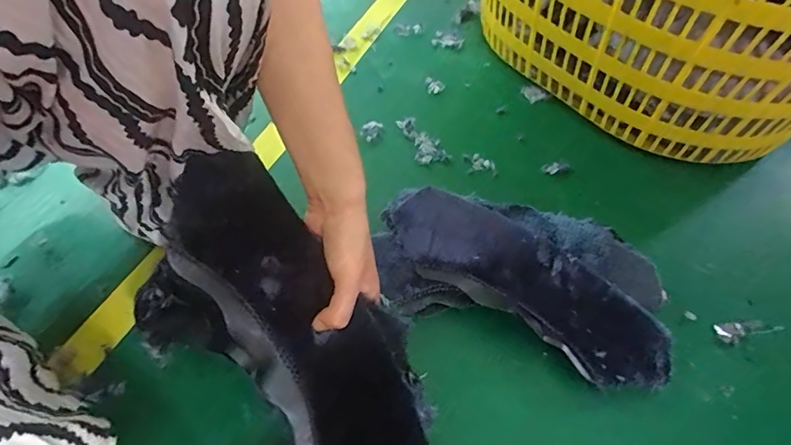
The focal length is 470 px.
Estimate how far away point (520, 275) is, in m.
0.47
